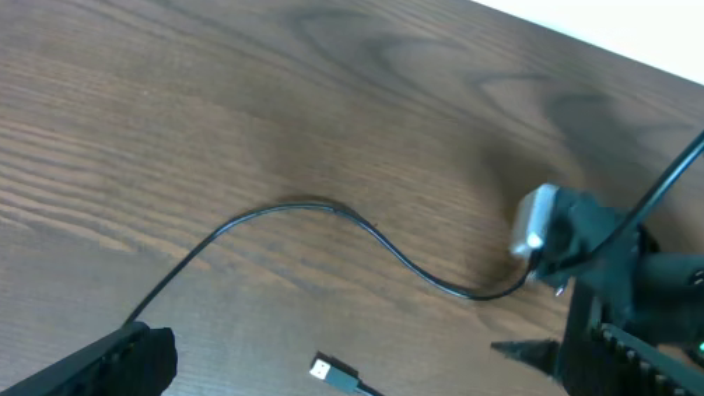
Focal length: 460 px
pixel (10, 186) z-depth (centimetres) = 36.4
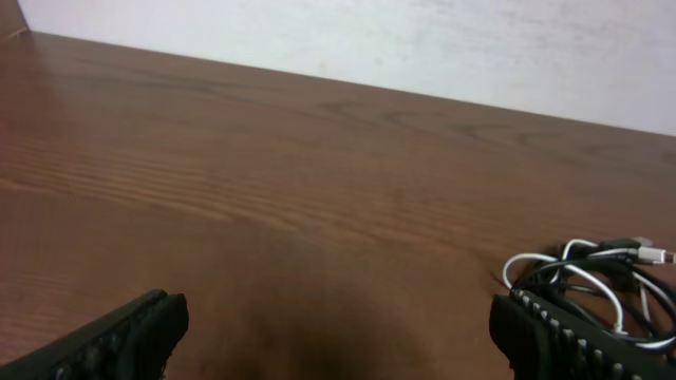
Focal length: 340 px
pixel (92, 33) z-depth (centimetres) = 56.1
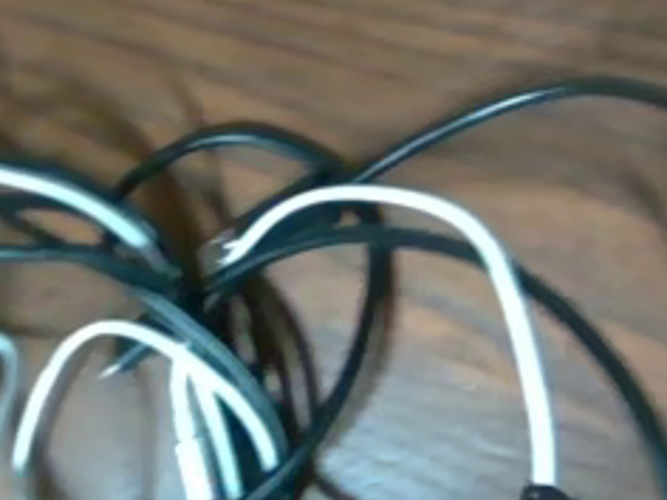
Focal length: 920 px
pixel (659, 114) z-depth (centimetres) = 22.2
